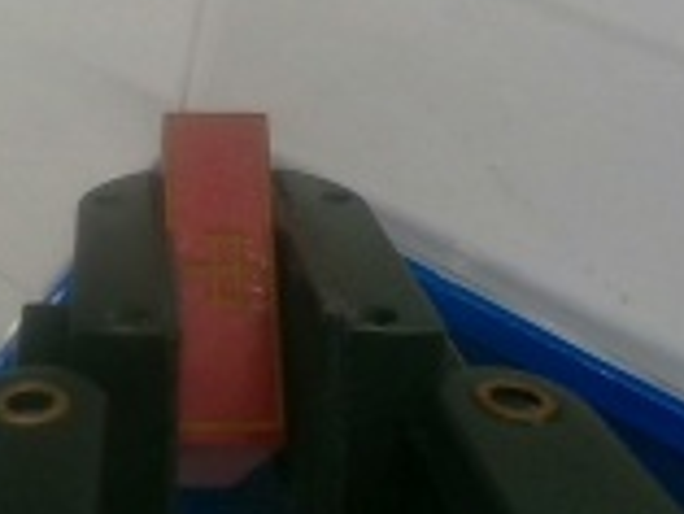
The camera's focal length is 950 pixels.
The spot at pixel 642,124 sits 24.2cm from the camera.
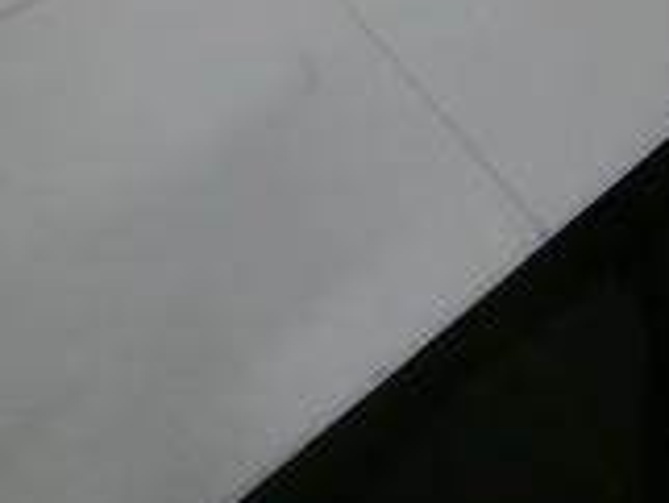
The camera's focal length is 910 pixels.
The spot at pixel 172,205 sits 17.9cm from the camera.
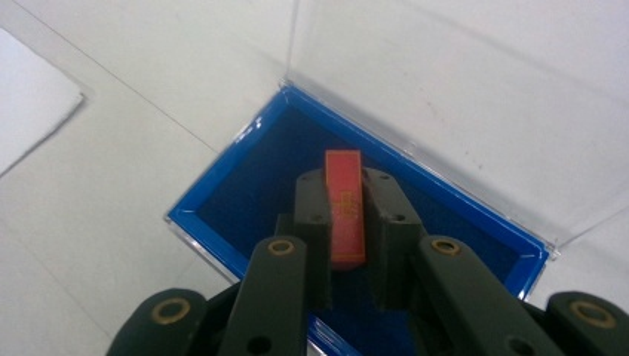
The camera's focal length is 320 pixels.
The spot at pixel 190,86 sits 18.0cm from the camera.
